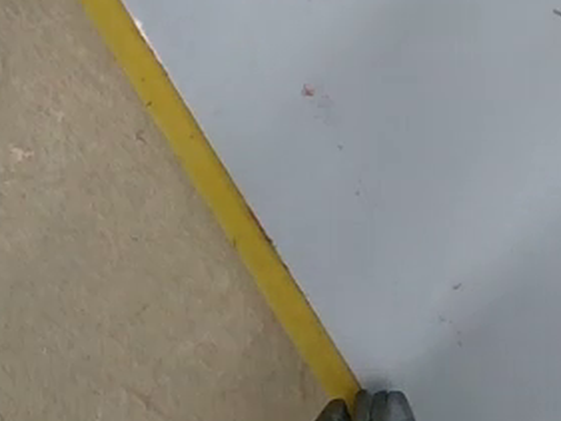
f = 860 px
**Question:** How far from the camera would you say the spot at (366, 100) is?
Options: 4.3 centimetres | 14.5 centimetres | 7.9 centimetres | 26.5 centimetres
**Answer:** 14.5 centimetres

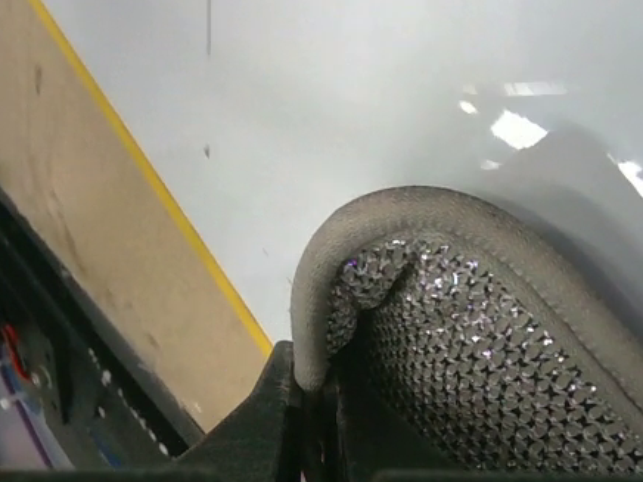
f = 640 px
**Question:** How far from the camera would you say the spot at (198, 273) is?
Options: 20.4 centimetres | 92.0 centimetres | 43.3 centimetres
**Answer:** 20.4 centimetres

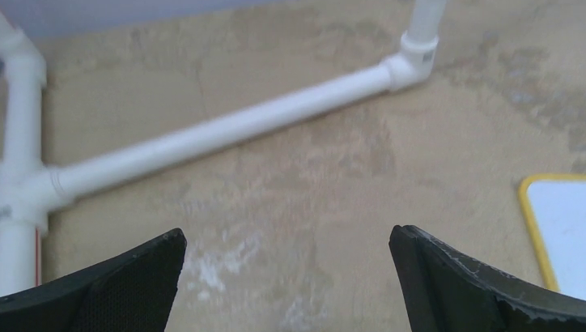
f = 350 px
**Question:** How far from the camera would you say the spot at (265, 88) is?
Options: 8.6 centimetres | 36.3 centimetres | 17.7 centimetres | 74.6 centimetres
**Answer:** 36.3 centimetres

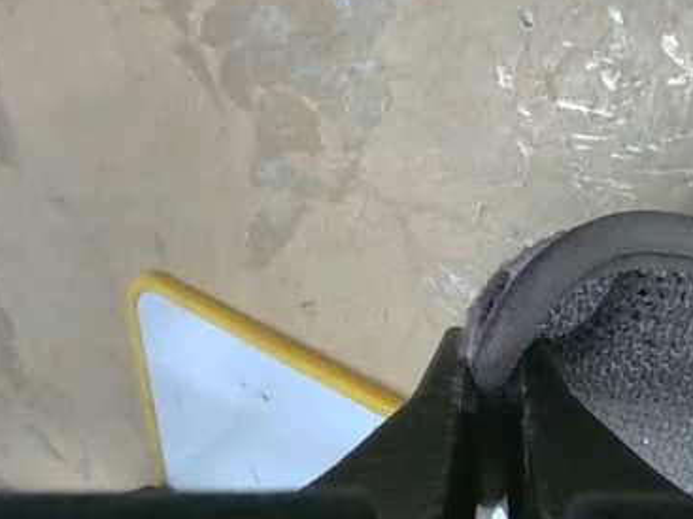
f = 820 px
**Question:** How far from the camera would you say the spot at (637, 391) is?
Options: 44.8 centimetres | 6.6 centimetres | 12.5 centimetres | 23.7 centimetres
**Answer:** 12.5 centimetres

